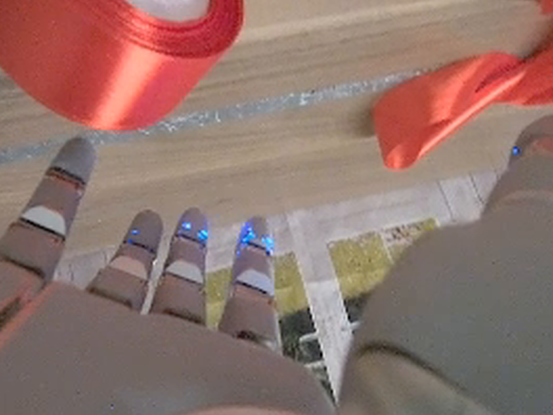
The spot at x=518, y=112 is at a depth of 499 millimeters.
Straight-line distance, the spot at x=378, y=265 to the spot at x=248, y=91: 341 millimeters.
Taking depth into account, the spot at x=447, y=15 and the spot at x=518, y=112 are 231 millimeters apart.
Ranking the spot at x=248, y=91 and the spot at x=378, y=265 by depth, the farther comes out as the spot at x=378, y=265.
The spot at x=434, y=5 sits 298 millimeters from the camera.
Measured from the camera, the closer of the spot at x=447, y=15 and the spot at x=294, y=168 is the spot at x=447, y=15.
In the real scene, the spot at x=434, y=5 and the spot at x=285, y=118 are separated by 127 millimeters, point to point.
The photo places the spot at x=285, y=118 at a depth of 375 millimeters.
